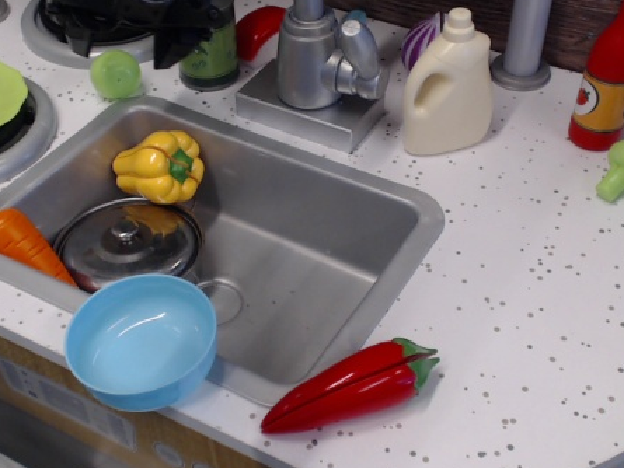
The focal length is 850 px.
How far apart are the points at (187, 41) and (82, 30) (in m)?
0.06
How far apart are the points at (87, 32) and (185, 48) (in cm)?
6.0
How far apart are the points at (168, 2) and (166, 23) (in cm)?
4.4
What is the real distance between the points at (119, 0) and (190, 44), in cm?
6.0
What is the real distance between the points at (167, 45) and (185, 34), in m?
0.03
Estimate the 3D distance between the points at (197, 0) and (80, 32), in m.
0.07
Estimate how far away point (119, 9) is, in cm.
49.3
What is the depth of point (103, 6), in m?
0.50
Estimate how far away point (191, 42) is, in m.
0.53
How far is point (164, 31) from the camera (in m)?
0.54
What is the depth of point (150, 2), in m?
0.47
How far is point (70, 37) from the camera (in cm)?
52.3
